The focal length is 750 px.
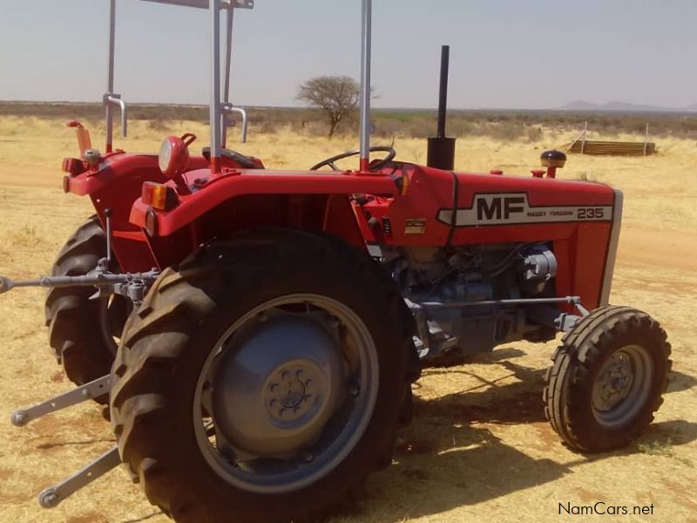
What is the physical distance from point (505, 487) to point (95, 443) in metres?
2.04

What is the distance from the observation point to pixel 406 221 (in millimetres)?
3670

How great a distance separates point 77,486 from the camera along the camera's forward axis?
2822mm

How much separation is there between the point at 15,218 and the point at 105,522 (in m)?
8.11

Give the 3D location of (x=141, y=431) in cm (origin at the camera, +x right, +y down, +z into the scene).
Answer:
(-71, 58, 255)

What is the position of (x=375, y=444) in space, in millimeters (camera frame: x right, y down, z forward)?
(114, 760, 3102)

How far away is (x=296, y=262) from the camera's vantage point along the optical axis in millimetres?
2805

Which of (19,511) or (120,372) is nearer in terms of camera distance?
(120,372)

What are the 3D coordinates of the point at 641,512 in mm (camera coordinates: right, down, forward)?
(1280, 1094, 3268)

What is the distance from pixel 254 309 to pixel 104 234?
1.57 m

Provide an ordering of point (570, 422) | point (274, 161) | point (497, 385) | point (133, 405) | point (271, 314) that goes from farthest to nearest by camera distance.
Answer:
point (274, 161) → point (497, 385) → point (570, 422) → point (271, 314) → point (133, 405)

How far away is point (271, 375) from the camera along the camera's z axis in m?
2.95

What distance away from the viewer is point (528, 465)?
3662 mm

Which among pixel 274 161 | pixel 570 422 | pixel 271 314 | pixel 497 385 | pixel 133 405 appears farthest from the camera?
pixel 274 161

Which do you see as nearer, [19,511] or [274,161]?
[19,511]

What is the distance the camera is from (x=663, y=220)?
13070mm

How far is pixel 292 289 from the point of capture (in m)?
2.81

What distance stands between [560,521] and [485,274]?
1460 millimetres

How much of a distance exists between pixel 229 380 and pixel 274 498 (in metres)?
0.48

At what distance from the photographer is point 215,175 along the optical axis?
275 cm

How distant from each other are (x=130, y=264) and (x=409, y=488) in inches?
69.3

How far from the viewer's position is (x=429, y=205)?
12.1 feet

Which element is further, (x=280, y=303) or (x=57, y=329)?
(x=57, y=329)
